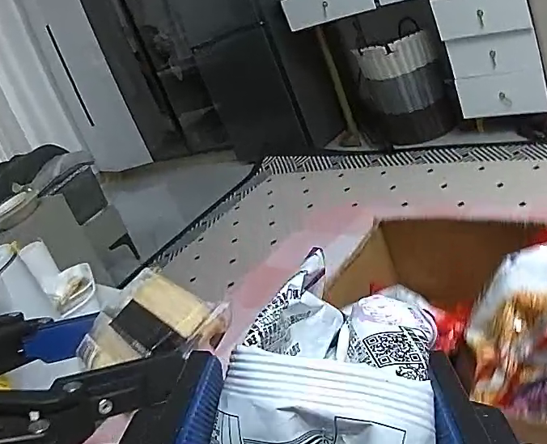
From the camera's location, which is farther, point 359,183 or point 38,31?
point 38,31

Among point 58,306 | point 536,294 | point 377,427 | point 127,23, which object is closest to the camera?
point 377,427

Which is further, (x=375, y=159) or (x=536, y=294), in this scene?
(x=375, y=159)

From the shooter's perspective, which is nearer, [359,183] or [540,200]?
[540,200]

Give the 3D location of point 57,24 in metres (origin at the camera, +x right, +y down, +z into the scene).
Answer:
(-1.633, -1.474, 3.268)

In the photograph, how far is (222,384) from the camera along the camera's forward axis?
0.113 meters

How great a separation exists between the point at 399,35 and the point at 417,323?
2273 millimetres

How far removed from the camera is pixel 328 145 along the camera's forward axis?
273.4 cm

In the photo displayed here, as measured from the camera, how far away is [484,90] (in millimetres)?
1889

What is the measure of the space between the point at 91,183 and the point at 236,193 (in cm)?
83.2

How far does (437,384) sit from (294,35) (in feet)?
8.171

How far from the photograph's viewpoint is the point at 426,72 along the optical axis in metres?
2.109

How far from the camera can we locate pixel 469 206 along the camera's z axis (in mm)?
1665

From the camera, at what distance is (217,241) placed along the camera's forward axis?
2240 mm

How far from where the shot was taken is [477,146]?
2030mm

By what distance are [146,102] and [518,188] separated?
103.15 inches

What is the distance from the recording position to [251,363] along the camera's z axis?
0.358ft

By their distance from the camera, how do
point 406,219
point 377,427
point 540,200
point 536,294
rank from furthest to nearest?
point 540,200, point 406,219, point 536,294, point 377,427

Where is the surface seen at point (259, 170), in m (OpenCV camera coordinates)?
(-0.082, -0.298, 2.862)

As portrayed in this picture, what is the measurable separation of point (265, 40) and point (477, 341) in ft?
7.594

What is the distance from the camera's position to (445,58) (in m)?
2.110

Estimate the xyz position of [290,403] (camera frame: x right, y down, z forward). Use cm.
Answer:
(0.3, 3.8, 10.0)

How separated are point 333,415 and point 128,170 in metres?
3.973
